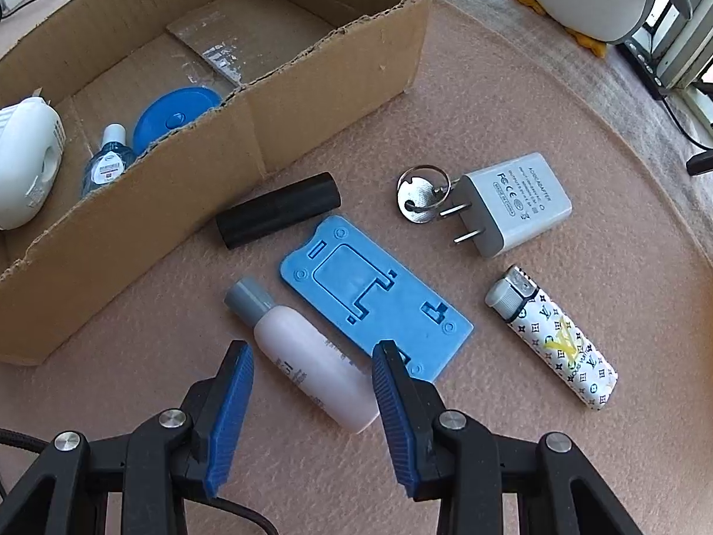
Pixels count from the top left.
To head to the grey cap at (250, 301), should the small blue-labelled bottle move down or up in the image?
down
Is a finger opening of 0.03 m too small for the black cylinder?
no
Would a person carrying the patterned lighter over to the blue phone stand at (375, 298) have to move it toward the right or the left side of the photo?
left
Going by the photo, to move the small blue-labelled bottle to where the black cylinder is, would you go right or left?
right
